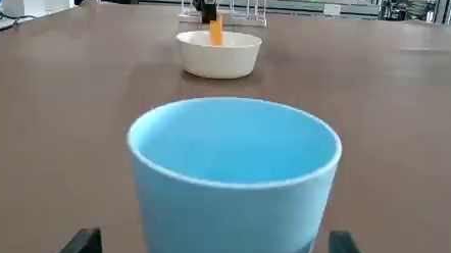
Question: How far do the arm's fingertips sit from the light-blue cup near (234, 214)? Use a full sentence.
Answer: From the fingertips, the distance to the light-blue cup near (234, 214) comes to 1.7 inches.

